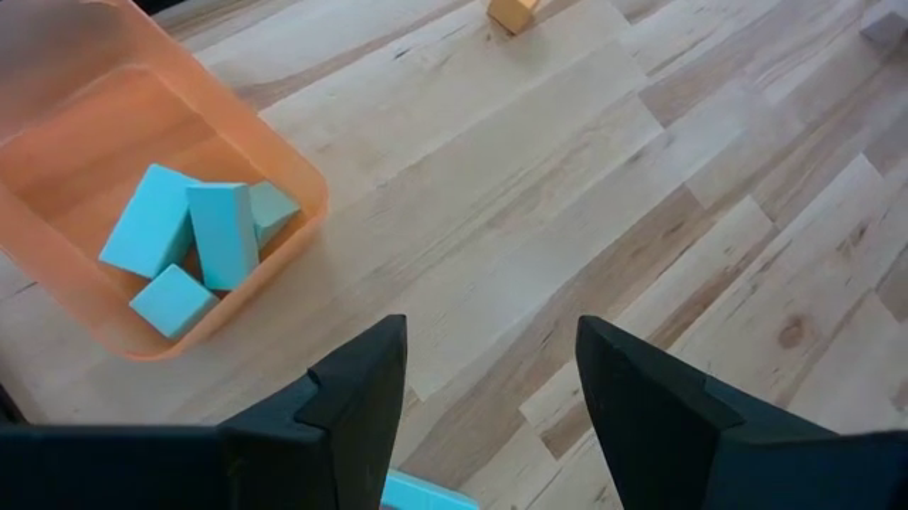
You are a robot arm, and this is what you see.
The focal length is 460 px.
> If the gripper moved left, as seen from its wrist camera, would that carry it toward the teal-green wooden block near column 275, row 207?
yes
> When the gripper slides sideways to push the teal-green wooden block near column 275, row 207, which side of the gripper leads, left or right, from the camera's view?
left
